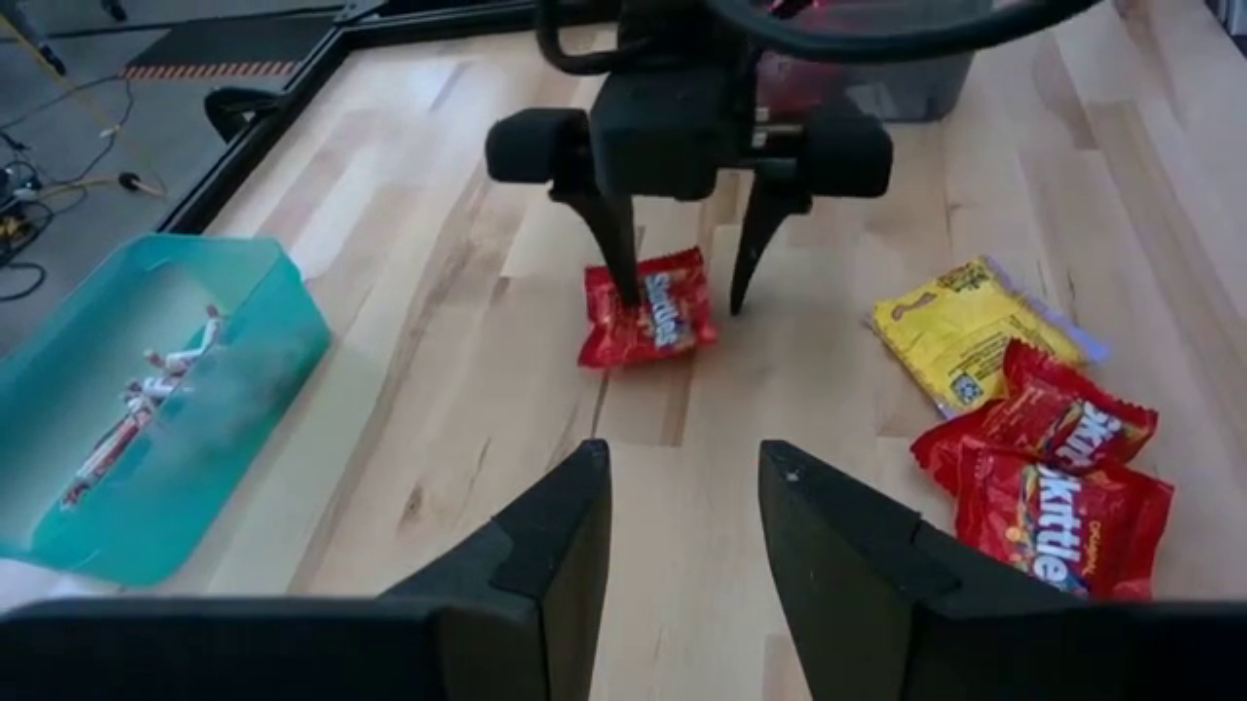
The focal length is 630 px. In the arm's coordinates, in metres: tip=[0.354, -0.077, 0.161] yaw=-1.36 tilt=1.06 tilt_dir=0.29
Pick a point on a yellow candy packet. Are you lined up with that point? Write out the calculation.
Yellow candy packet: pixel (945, 328)
Going straight down, the gripper lands at: (722, 691)
Gap right in the picture ≈ 0.119 m
Gap up in the picture ≈ 0.144 m
Picture right, in the arm's axes = (cos(yaw), sin(yaw)) = (cos(-1.36), sin(-1.36)) = (0.209, -0.978)
Picture up, in the arm's axes = (-sin(yaw), cos(yaw)) = (0.978, 0.209)
Move = gap right × picture right + gap up × picture up = 0.119 × (0.209, -0.978) + 0.144 × (0.978, 0.209) = (0.166, -0.086) m
Target = tip + move = (0.354, -0.077) + (0.166, -0.086) = (0.520, -0.163) m
Distance to move = √(0.166² + (-0.086)²) = 0.187 m
Lined up (within 0.02 m)? 0.187 ≥ 0.02, so no
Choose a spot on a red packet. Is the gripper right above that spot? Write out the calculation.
Red packet: pixel (651, 332)
Going straight down, the gripper lands at: (722, 691)
Gap right in the picture ≈ -0.020 m
Gap up in the picture ≈ 0.163 m
Picture right, in the arm's axes = (cos(yaw), sin(yaw)) = (cos(-1.36), sin(-1.36)) = (0.209, -0.978)
Picture up, in the arm's axes = (-sin(yaw), cos(yaw)) = (0.978, 0.209)
Move = gap right × picture right + gap up × picture up = -0.020 × (0.209, -0.978) + 0.163 × (0.978, 0.209) = (0.155, 0.054) m
Target = tip + move = (0.354, -0.077) + (0.155, 0.054) = (0.509, -0.023) m
Distance to move = √(0.155² + 0.054²) = 0.164 m
Lined up (within 0.02 m)? 0.164 ≥ 0.02, so no
